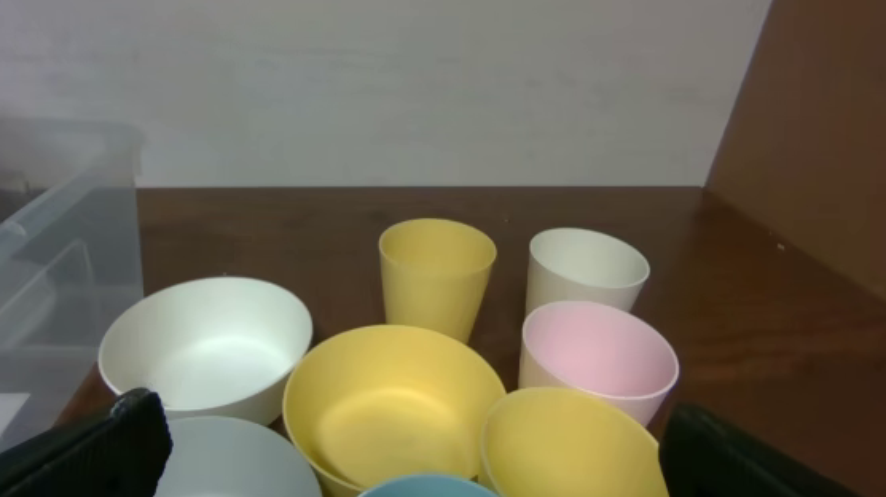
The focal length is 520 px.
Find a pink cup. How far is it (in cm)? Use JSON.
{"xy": [596, 352], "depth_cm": 30.6}
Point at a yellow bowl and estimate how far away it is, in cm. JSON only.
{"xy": [391, 394], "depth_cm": 33.3}
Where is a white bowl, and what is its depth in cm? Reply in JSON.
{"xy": [207, 344], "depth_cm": 35.6}
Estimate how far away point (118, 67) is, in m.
0.523
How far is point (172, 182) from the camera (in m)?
0.591
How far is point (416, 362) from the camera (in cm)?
32.8
